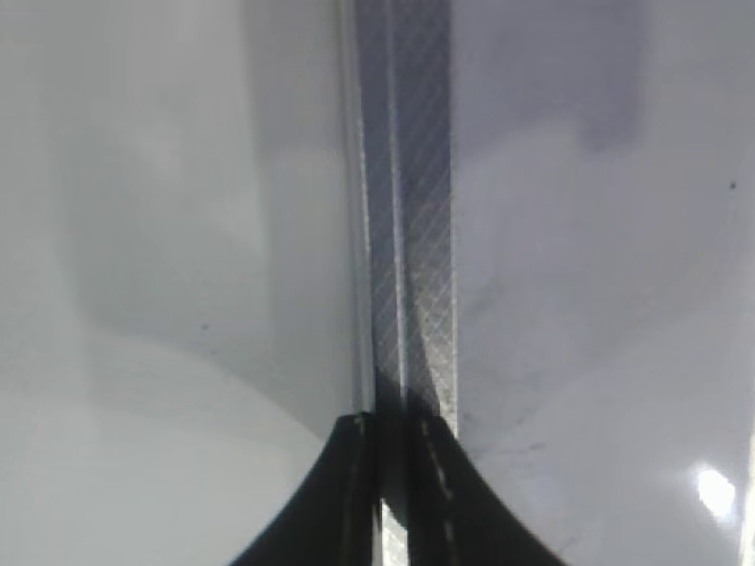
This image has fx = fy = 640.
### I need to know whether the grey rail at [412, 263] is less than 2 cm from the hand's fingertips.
no

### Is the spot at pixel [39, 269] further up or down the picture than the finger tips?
up

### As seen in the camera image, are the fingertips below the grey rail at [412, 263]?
yes

